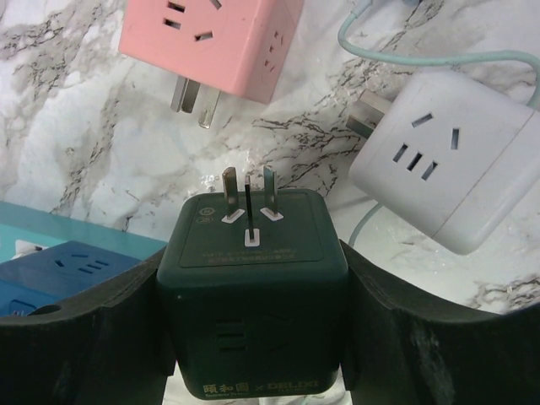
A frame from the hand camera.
how far the dark green cube plug at pixel (254, 288) from gripper fingers
In cm, please.
Answer: roughly 5.6 cm
